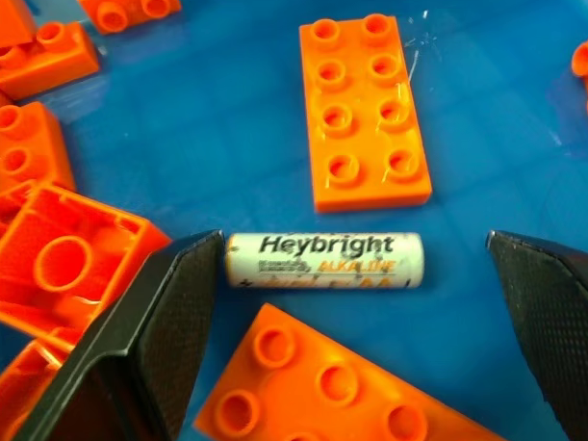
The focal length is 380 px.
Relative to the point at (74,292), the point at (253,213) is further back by 1 in.
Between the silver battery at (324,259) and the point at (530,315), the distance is 2 in.
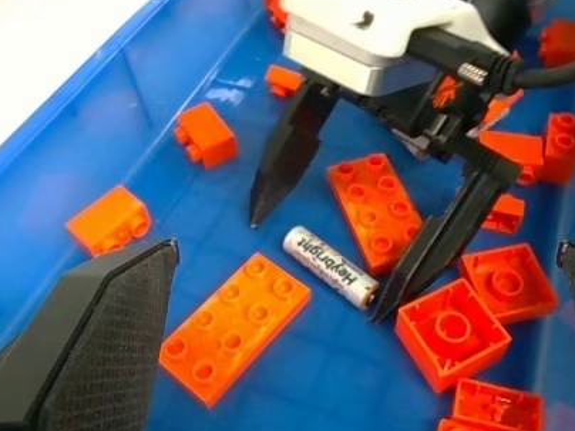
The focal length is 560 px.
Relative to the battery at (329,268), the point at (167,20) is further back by 2 in.
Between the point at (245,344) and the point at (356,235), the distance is 3 in.
